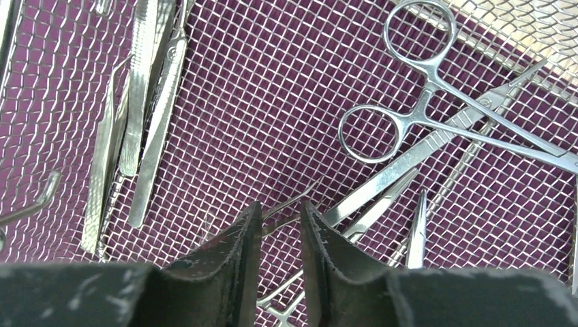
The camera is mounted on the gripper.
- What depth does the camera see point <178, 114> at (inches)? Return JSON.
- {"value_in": 6.1}
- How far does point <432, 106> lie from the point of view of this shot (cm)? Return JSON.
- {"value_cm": 14.0}
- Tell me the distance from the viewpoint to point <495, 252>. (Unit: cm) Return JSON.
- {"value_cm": 15.5}
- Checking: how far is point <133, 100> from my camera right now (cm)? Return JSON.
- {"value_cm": 14.5}
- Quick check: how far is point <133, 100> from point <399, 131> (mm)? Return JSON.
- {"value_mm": 130}
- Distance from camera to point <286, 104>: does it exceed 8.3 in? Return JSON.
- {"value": false}
